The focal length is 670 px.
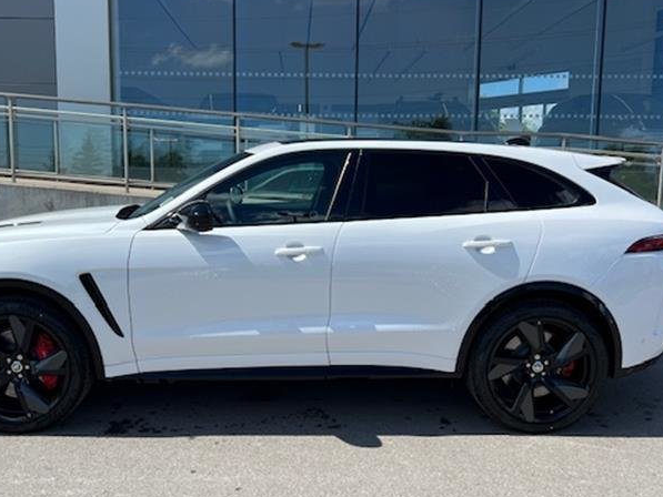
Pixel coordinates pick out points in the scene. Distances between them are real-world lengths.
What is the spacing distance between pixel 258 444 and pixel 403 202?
1.65 metres

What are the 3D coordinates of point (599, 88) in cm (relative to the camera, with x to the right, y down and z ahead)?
(480, -289, 1233)

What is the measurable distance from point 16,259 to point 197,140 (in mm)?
6263

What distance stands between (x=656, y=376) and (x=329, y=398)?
8.40ft

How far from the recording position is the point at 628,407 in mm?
4575

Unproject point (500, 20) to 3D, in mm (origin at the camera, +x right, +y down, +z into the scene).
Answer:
(2995, -4058, 12133)

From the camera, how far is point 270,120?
10.7 m

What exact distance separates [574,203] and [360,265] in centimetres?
138

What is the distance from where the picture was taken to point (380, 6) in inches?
475

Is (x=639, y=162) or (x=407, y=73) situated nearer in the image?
(x=639, y=162)

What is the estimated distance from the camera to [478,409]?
4.45 meters

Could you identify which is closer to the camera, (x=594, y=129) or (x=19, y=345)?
(x=19, y=345)

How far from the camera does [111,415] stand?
4.21 meters

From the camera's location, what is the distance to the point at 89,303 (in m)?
3.76

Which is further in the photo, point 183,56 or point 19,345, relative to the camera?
point 183,56

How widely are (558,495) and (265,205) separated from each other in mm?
2222

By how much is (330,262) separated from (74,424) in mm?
1848

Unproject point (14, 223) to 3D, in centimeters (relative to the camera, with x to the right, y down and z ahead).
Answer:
(-205, -16, 429)

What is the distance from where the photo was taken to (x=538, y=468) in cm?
364

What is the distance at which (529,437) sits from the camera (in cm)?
404

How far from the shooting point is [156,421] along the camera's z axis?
4154 millimetres

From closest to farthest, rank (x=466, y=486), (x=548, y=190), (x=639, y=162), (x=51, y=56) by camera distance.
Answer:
(x=466, y=486), (x=548, y=190), (x=639, y=162), (x=51, y=56)

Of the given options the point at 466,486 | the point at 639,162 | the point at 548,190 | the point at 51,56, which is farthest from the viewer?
the point at 51,56
